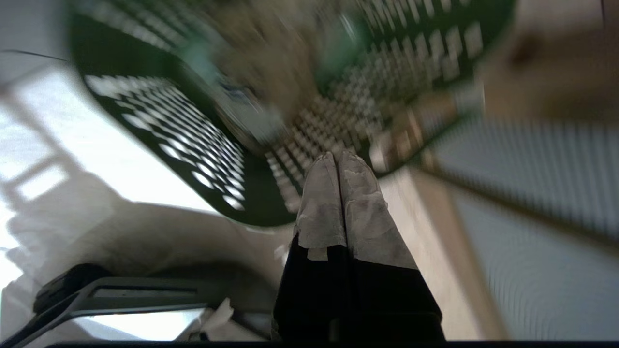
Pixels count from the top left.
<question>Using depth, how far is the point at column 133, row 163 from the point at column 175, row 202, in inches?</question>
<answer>3.9</answer>
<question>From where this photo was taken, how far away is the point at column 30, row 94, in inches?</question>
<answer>19.8</answer>
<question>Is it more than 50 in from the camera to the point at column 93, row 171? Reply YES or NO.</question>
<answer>NO</answer>
